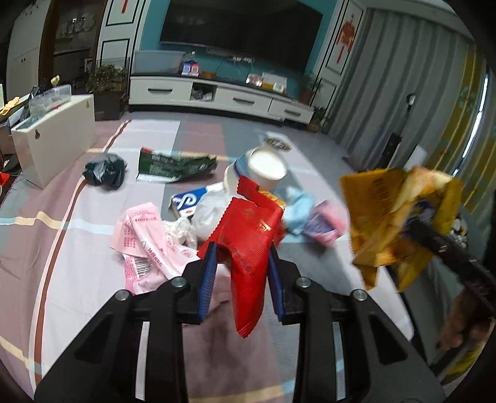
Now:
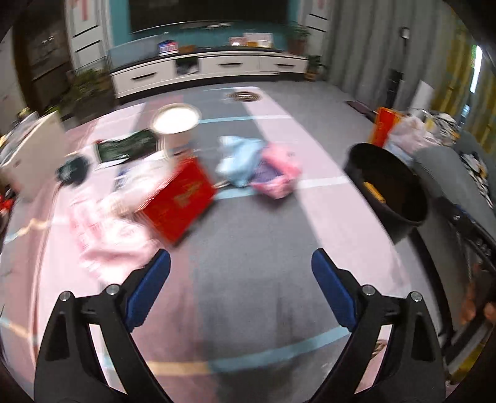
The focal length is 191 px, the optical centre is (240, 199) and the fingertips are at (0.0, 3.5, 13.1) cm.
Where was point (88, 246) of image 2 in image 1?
[154, 273]
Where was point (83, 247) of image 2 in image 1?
[134, 269]
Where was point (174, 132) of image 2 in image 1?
[272, 178]
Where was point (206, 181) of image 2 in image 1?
[281, 226]
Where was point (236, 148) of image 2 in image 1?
[298, 199]
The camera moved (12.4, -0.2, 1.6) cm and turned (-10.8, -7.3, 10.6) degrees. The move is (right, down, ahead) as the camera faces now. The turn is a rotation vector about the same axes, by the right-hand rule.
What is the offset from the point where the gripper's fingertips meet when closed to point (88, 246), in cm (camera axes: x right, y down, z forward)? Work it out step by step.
Same point in image 1: (154, 273)
Lens distortion: too large to triangulate
Depth by eye ≈ 16.2 cm
Right of the camera ≈ -17.4 cm
Down from the camera ≈ 5.4 cm
Offset = (right, down, depth) − fingertips = (-17.4, 5.4, 16.2) − (0.0, 3.5, 13.1) = (-17.4, 1.9, 3.1) cm
Would the fingertips close on that exact spot? no
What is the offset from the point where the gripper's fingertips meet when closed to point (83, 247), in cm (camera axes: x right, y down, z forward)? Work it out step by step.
Same point in image 1: (134, 269)
Lens distortion: too large to triangulate
Depth by eye ≈ 17.5 cm
Right of the camera ≈ -19.9 cm
Down from the camera ≈ 6.0 cm
Offset = (right, down, depth) − fingertips = (-19.9, 6.0, 17.5) − (0.0, 3.5, 13.1) = (-19.9, 2.5, 4.4) cm
Would the fingertips close on that exact spot? no
